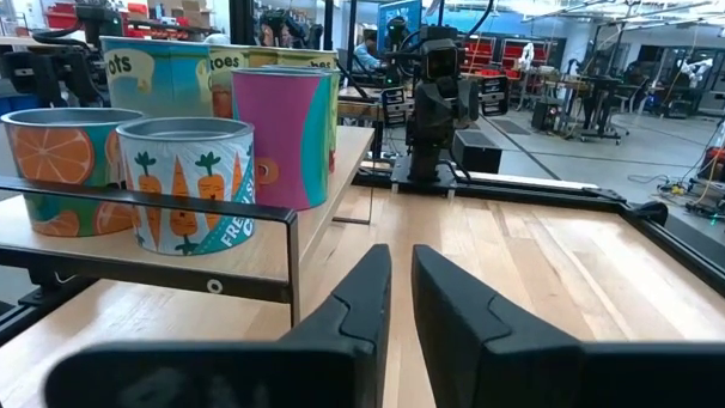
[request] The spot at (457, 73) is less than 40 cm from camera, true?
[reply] no
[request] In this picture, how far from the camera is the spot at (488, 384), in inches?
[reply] approximately 2.4 in
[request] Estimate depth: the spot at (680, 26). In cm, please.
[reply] approximately 431.1 cm
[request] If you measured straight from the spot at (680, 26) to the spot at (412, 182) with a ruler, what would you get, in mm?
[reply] approximately 5355 mm
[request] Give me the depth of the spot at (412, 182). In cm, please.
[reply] approximately 73.7 cm
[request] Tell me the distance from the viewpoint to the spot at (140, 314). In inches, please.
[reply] approximately 14.5 in
